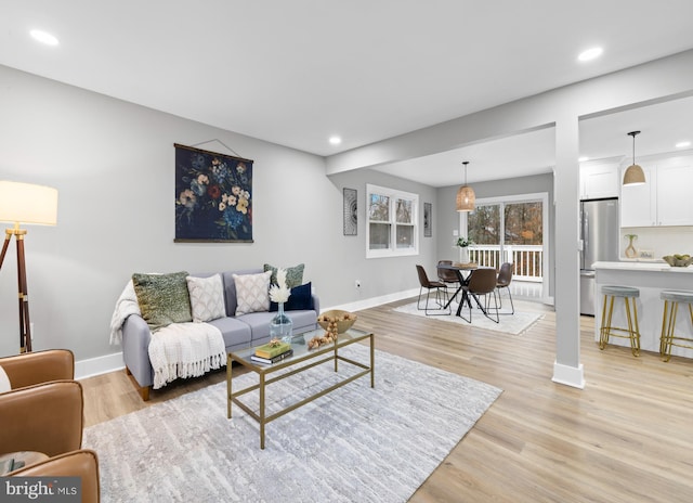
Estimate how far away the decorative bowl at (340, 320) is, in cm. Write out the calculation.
Edges: (319, 315), (352, 325)
True size ≈ 29.8 cm
Apparent size = √((352 - 319)² + (325 - 315)²) = 34 px
Focal length ≈ 310 px
Depth = focal length · true size / apparent size = 310 · 29.8 / 34 = 271.7 cm
